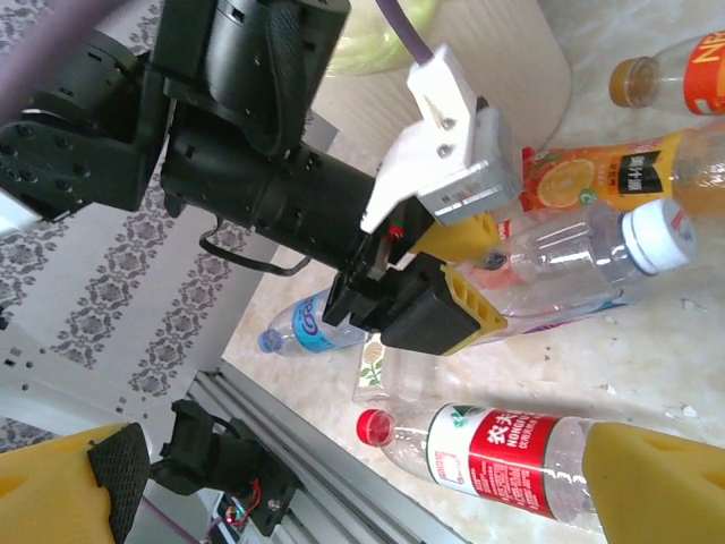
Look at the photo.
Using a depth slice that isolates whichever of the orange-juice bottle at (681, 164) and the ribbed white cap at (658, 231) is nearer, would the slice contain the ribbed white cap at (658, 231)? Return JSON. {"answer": "yes"}
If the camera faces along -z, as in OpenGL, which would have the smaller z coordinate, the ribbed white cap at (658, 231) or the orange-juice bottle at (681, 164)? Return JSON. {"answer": "the orange-juice bottle"}
